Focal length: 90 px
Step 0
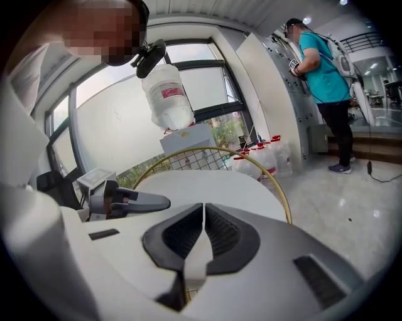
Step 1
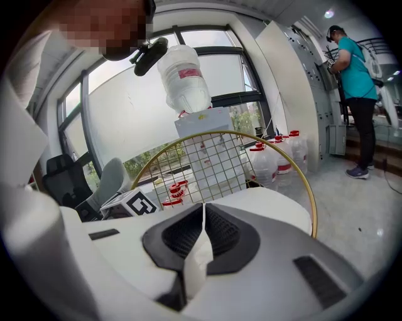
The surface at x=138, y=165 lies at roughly 1.17 m from the camera.
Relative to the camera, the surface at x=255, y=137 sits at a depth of 0.33 m.
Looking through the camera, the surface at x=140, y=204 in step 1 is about 0.15 m away.
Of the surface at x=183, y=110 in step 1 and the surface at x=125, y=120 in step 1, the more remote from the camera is the surface at x=125, y=120 in step 1.
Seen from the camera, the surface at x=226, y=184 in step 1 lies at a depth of 0.54 m.
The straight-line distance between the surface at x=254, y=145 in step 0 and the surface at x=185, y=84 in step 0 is 1.41 m.
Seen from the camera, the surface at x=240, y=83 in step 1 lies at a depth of 1.17 m.
